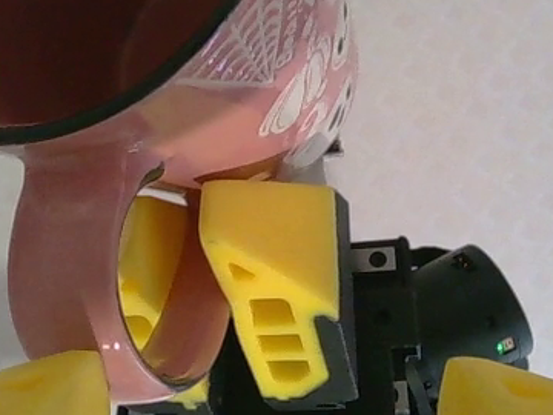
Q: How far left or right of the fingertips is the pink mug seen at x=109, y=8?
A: 46 millimetres to the left
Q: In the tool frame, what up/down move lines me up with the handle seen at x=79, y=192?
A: 28 millimetres up
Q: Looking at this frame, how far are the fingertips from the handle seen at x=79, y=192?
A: 43 millimetres
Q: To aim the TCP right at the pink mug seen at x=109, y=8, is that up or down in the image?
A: up
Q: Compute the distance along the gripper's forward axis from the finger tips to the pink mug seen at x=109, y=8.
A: 97 millimetres
